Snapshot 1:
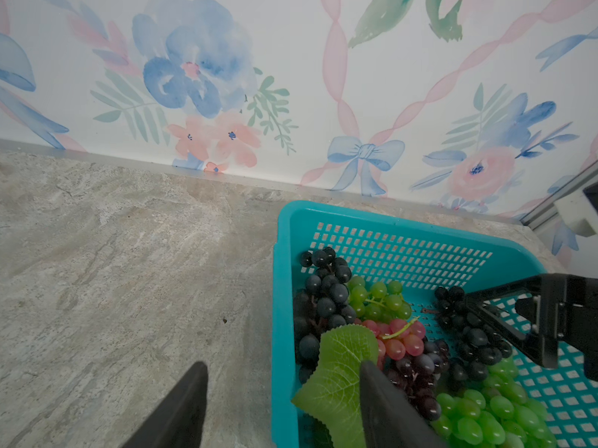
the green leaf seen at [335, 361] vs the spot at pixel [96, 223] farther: the spot at pixel [96, 223]
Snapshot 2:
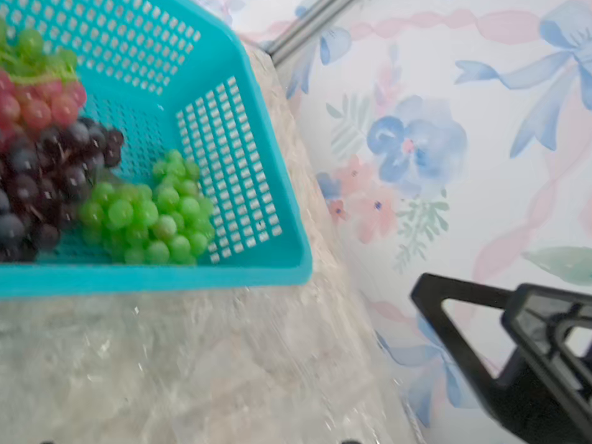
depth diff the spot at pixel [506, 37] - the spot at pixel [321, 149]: -5 in
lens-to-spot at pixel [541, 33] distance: 25 in
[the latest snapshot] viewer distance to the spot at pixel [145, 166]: 15 in
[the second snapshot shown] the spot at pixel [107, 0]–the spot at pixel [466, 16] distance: 21 in
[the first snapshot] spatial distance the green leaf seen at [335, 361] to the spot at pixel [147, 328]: 8 in
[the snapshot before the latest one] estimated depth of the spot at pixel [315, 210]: 11 in
